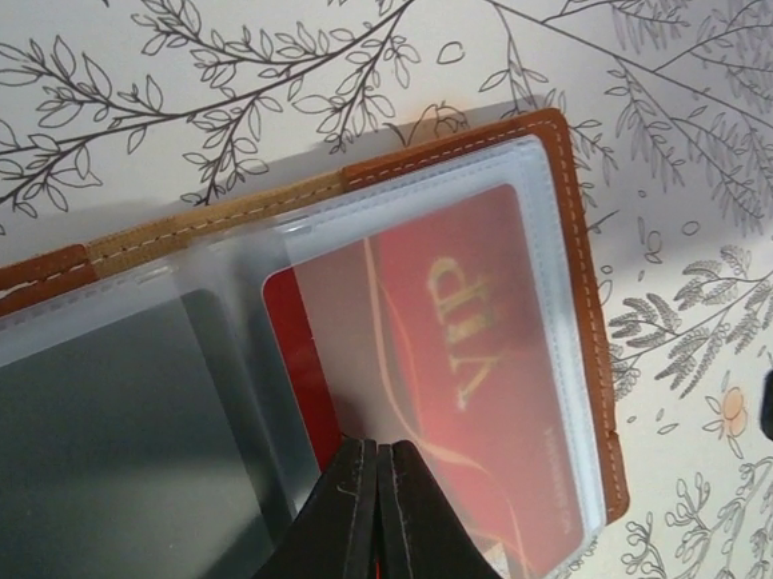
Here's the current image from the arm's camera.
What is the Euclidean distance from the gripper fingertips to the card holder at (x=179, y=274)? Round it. 5 cm
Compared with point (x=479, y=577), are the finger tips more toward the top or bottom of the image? top
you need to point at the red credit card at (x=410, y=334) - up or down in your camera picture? up
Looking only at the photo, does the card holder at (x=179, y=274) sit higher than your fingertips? yes
